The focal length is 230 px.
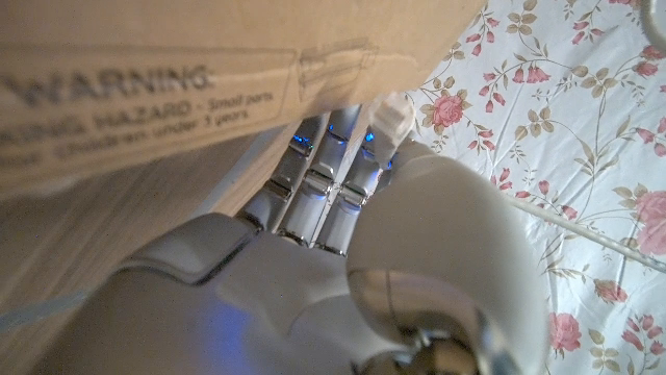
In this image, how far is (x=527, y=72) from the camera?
1.400 ft

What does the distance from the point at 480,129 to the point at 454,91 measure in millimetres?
85

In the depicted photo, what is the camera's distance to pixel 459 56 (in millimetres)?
447

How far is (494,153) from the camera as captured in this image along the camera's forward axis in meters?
0.435

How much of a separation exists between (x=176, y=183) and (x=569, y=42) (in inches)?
25.04

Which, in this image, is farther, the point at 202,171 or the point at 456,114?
the point at 456,114

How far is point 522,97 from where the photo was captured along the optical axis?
1.403 ft

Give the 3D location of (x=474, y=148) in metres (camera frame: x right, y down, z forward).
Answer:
(0.260, -0.083, 0.441)

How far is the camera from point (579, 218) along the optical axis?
1.342ft

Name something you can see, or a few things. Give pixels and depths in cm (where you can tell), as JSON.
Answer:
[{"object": "cable strand", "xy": [590, 232]}, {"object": "package", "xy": [157, 73]}, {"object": "flowered cloth", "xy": [541, 95], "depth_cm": 42.2}]

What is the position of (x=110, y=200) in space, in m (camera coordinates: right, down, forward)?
(-0.127, 0.003, 0.130)

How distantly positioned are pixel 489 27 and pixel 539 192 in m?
0.300

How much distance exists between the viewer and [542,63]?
0.422 meters

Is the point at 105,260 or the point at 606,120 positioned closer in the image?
the point at 105,260

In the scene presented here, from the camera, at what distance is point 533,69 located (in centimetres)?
42.5

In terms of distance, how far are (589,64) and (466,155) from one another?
247 millimetres

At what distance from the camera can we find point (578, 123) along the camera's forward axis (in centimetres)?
41.1

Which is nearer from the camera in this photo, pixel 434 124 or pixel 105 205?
pixel 105 205
